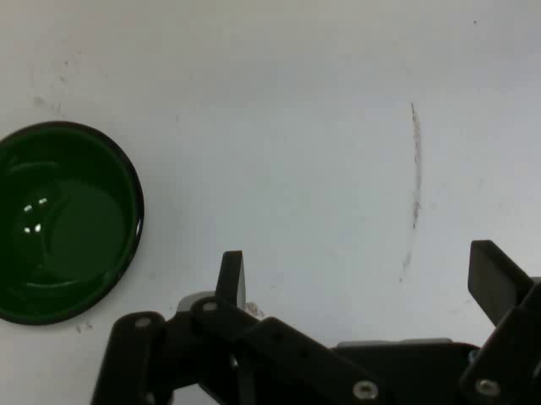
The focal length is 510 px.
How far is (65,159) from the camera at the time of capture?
391mm

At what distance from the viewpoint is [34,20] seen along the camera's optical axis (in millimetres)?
449

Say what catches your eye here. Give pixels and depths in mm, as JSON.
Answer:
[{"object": "bowl", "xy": [63, 224], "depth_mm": 390}]

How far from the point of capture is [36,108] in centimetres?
42.5

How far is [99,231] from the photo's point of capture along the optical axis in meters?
0.386

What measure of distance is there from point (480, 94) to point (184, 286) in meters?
0.263

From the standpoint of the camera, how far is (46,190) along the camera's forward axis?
395 millimetres

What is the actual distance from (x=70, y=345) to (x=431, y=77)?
336 mm

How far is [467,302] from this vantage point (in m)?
0.352

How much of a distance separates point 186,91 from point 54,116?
0.109m

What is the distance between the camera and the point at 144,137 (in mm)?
408

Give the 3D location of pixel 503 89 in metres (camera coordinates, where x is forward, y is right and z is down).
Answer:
(0.386, 0.174, -0.085)

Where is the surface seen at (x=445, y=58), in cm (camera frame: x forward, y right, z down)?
(39.7, 13.5, -11.1)

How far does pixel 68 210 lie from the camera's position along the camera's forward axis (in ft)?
1.284

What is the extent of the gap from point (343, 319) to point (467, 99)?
7.43 inches
